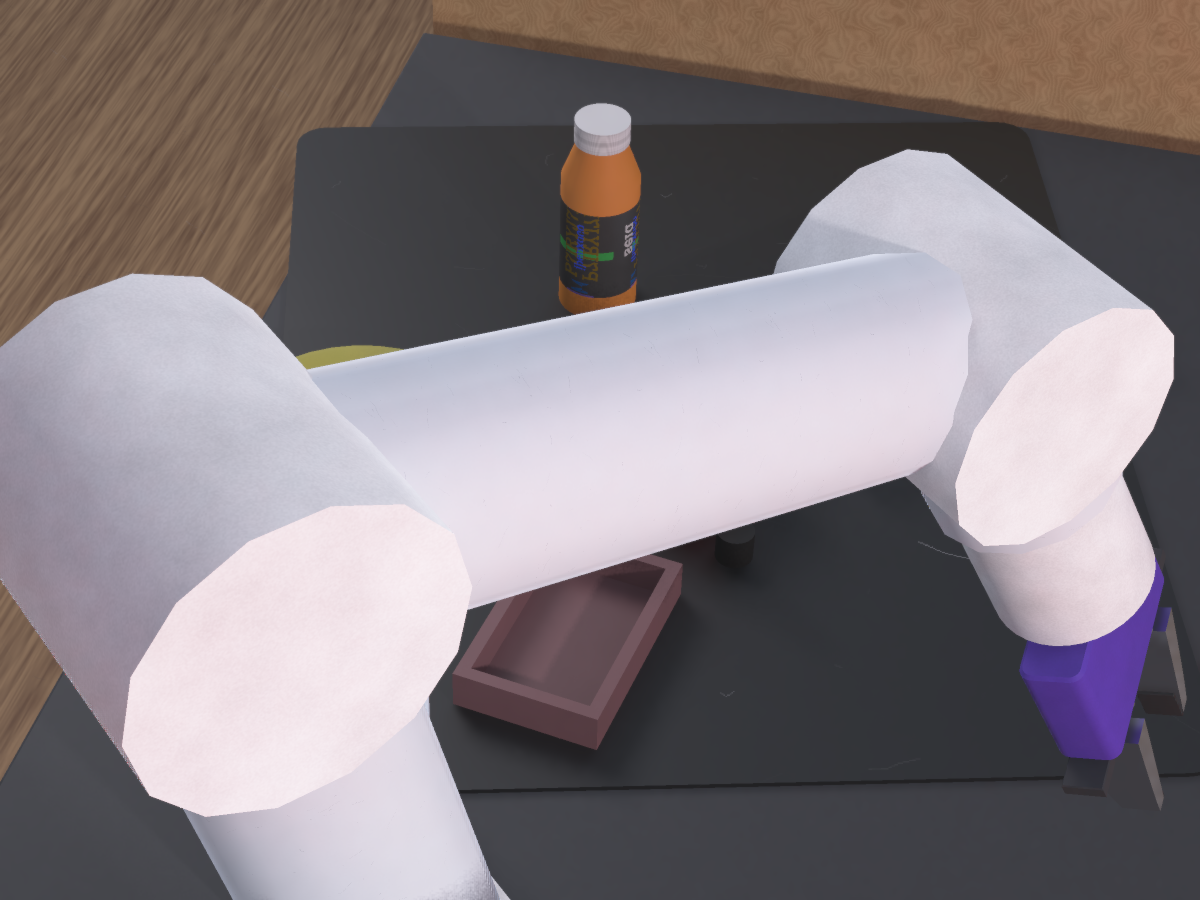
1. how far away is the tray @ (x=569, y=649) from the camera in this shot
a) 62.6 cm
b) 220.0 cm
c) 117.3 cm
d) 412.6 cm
c) 117.3 cm
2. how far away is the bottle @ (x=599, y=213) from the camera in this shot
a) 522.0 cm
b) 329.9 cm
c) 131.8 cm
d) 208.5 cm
c) 131.8 cm
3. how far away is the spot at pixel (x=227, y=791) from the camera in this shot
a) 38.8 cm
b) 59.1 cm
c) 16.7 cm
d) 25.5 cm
b) 59.1 cm
